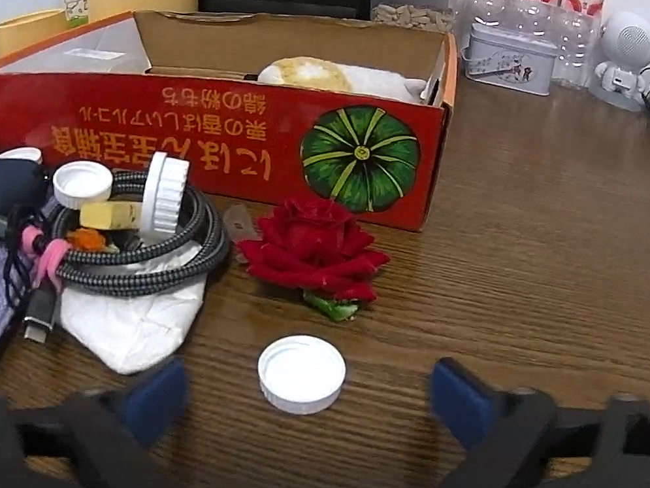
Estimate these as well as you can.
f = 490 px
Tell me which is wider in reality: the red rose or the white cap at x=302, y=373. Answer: the red rose
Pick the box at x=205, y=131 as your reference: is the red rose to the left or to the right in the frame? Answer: right
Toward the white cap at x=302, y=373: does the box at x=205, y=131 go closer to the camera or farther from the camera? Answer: closer
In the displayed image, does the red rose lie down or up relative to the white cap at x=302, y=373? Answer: up
